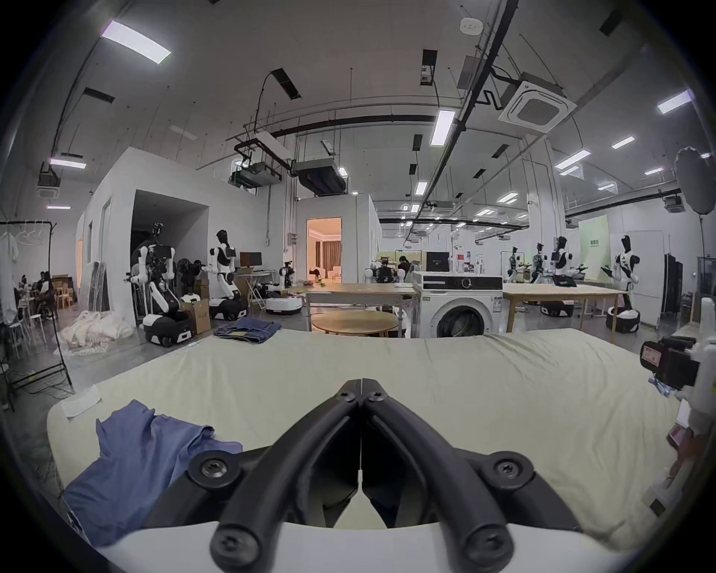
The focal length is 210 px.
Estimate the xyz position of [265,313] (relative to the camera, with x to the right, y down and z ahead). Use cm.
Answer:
(-180.3, 50.3, 385.7)

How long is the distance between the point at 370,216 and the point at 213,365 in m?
6.473

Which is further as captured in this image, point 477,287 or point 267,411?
point 477,287

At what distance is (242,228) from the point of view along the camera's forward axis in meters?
5.093

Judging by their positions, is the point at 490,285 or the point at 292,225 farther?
the point at 292,225

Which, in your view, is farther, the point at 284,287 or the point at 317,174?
the point at 317,174

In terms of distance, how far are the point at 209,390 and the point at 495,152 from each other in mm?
9396

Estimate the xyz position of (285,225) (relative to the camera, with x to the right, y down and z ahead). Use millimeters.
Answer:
(-2148, -1831, 5904)

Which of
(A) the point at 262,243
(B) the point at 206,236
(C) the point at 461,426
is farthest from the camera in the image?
(A) the point at 262,243

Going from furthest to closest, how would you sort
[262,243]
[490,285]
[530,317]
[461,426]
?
[262,243], [530,317], [490,285], [461,426]

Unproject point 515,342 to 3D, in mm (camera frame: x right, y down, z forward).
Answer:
(692, 244, 751)

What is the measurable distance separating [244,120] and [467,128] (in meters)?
6.612

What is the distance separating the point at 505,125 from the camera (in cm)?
403.7

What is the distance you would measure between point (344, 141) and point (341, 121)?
3373 millimetres

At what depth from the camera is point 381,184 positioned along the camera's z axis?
8461 millimetres

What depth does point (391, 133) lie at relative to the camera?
221.84 inches

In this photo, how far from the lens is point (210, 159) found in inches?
190.58

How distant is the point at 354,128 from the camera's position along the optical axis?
5395 mm

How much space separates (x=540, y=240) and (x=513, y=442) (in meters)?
7.041

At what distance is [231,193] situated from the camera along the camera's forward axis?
456.2 centimetres

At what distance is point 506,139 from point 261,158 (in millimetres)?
7695

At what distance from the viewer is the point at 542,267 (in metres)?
3.918

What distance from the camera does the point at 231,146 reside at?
469.7 centimetres
